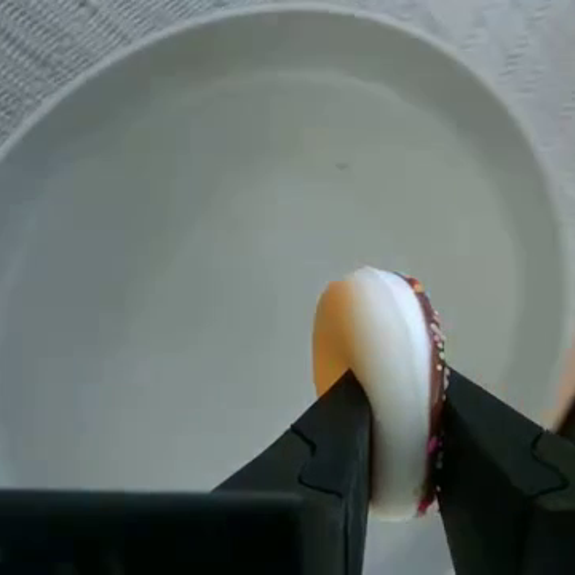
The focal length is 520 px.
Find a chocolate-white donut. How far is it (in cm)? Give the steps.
Location: (387, 392)
Opposite edges: (380, 270), (380, 518)
Size in pixels = 518 - 270 = 248 px
Real size ≈ 4.3 cm
Distance from the camera = focal length × real size / size in pixels = 520 × 4.3 / 248 = 9.0 cm
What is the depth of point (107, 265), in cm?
12.5
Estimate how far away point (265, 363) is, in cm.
15.3
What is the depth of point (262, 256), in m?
0.146
